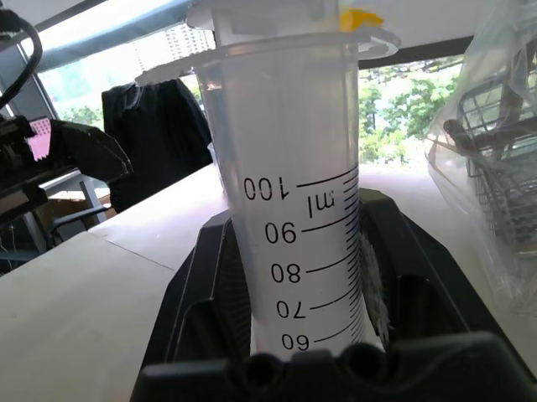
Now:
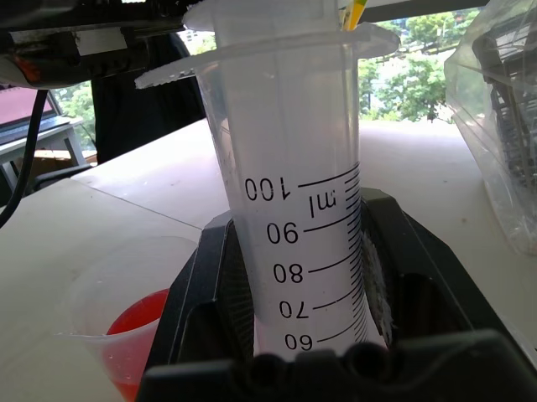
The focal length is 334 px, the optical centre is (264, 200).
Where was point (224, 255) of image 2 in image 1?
on the gripper
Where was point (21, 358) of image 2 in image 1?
out of view
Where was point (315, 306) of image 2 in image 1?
moved
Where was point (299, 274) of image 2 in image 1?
moved
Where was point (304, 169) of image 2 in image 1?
moved
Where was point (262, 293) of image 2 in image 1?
on the gripper
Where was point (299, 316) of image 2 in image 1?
moved
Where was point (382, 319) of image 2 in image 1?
on the gripper
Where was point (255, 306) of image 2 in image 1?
on the gripper
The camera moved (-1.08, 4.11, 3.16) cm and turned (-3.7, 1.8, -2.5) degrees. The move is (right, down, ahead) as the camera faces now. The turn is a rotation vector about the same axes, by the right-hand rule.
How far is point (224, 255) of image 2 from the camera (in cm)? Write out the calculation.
In image 1: it moves with the camera, so can't triangulate
Depth ≈ 7.5 cm
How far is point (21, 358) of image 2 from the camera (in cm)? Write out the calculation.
In image 1: out of view, so can't triangulate
Depth ≈ 22.3 cm
